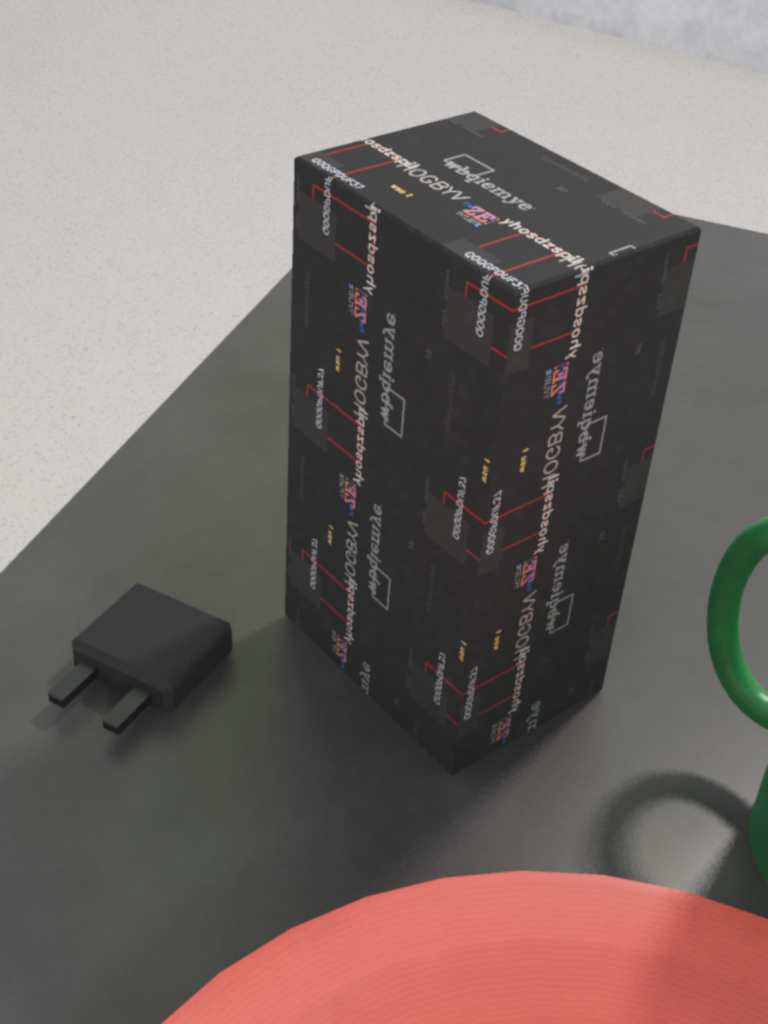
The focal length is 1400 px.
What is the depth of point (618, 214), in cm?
37.6
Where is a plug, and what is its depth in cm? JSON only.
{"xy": [145, 654], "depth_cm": 45.9}
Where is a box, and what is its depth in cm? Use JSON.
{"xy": [472, 420], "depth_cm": 37.0}
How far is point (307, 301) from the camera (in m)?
0.415
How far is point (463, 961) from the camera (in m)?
0.375
